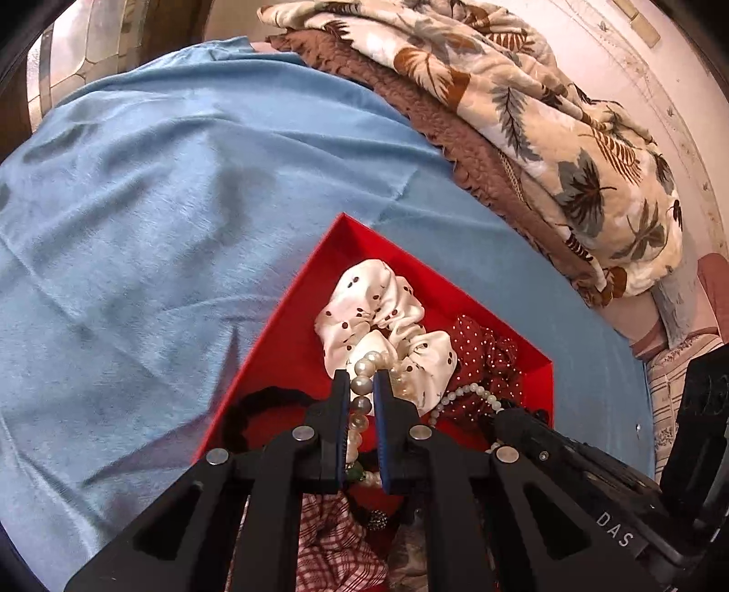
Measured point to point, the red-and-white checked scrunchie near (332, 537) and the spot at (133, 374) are five inches apart.
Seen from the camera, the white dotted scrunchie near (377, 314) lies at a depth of six inches.
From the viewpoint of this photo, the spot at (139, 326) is five inches away.
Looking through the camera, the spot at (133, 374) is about four inches away.
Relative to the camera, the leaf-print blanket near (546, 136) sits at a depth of eleven inches.
